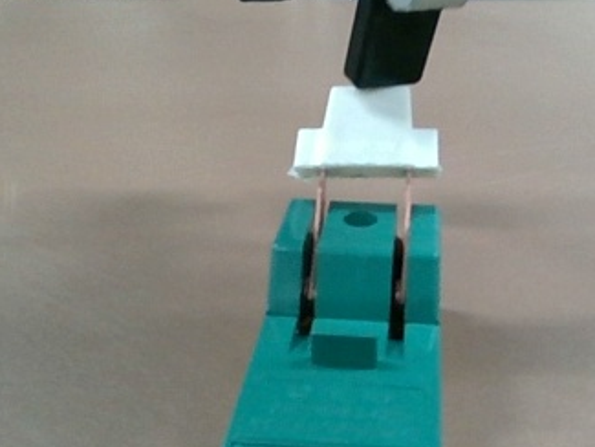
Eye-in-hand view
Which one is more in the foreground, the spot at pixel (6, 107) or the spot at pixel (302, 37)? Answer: The spot at pixel (6, 107).
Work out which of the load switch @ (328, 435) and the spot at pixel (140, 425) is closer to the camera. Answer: The load switch @ (328, 435).
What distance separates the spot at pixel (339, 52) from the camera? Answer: 504mm.
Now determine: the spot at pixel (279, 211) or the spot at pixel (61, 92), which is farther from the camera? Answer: The spot at pixel (61, 92).
